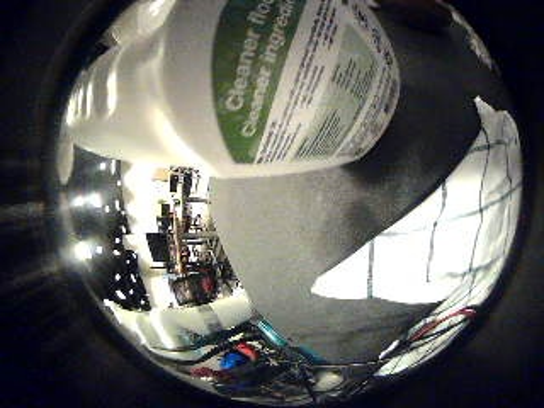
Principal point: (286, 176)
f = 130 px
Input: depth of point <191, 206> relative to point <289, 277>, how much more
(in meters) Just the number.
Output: 2.971
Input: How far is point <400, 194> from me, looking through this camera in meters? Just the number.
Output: 0.086
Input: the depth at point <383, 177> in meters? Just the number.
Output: 0.098
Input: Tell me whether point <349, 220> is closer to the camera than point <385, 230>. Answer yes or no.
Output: no
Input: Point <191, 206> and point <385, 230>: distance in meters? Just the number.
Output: 4.347
